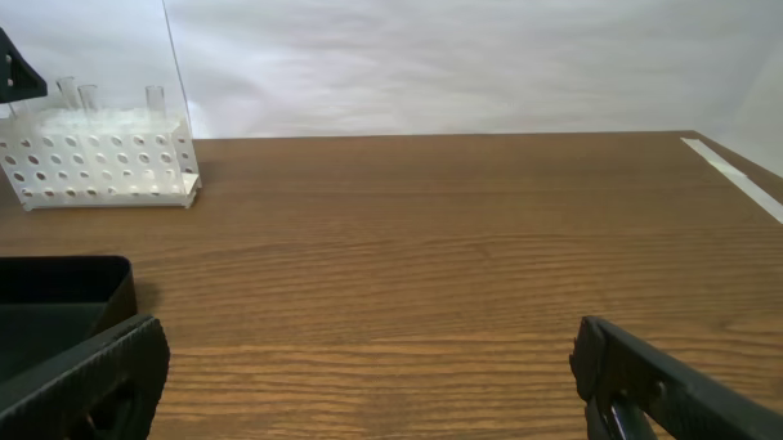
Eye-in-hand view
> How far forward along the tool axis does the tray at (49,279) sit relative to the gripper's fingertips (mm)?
About 183 millimetres
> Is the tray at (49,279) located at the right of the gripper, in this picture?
No
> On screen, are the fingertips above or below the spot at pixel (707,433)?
Above
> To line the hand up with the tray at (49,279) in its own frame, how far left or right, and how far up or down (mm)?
Left 251 millimetres, down 126 millimetres
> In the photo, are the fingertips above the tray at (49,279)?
No
